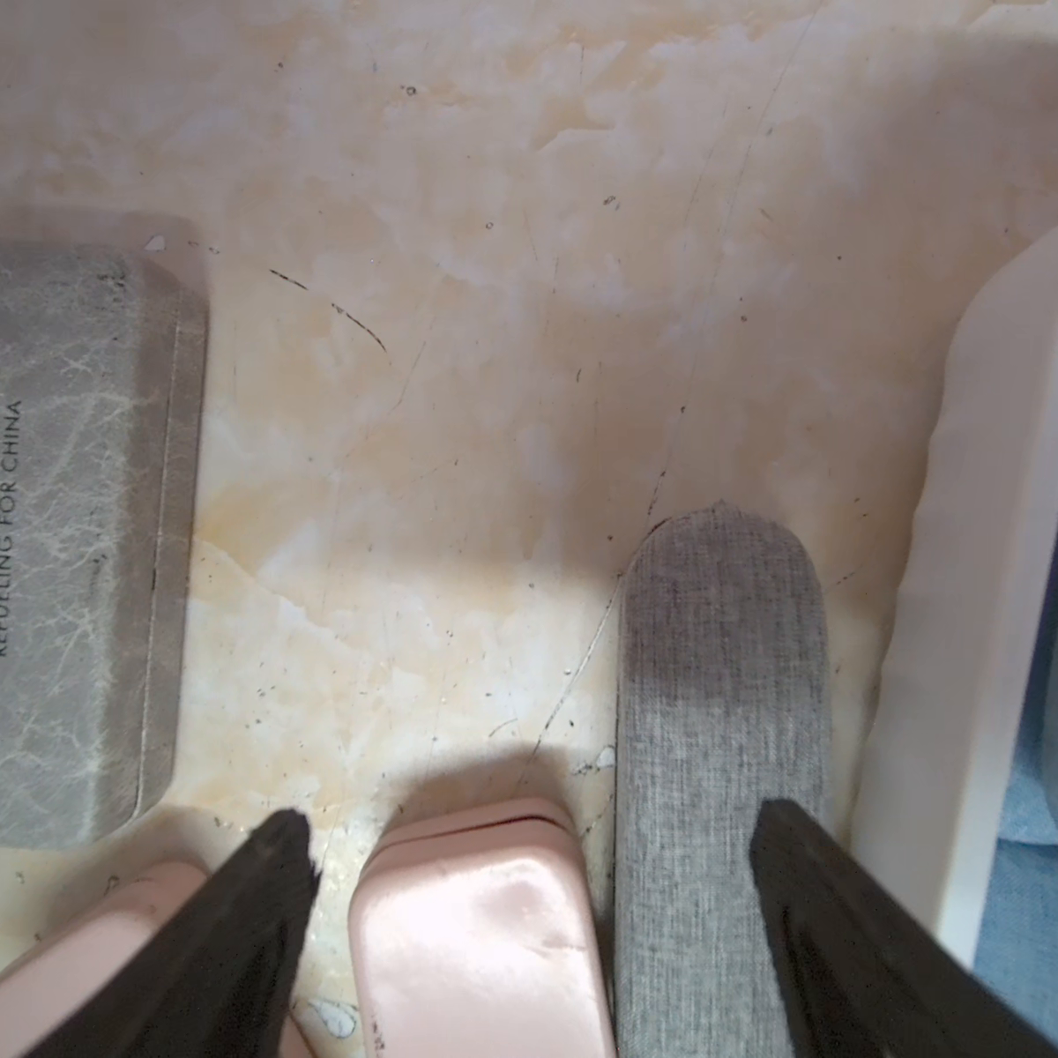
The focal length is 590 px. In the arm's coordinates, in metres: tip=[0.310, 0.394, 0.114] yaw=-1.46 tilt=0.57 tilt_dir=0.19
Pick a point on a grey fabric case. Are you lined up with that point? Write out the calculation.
Grey fabric case: at (37, 592)
Going straight down, the gripper lands at: (542, 722)
Offset right in the image: about -0.143 m
Offset up in the image: about 0.039 m
Image right, in the arm's axes = (cos(yaw), sin(yaw)) = (cos(-1.46), sin(-1.46)) = (0.111, -0.994)
Image up, in the arm's axes = (-sin(yaw), cos(yaw)) = (0.994, 0.111)
Move = offset right * image right + offset up * image up = -0.143 * (0.111, -0.994) + 0.039 * (0.994, 0.111) = (0.023, 0.146) m
New position = tip + move = (0.310, 0.394) + (0.023, 0.146) = (0.333, 0.540) m
Length of the move = sqrt(0.023^2 + 0.146^2) = 0.148 m
Lined up (within 0.02 m)? 0.148 >= 0.02, so no
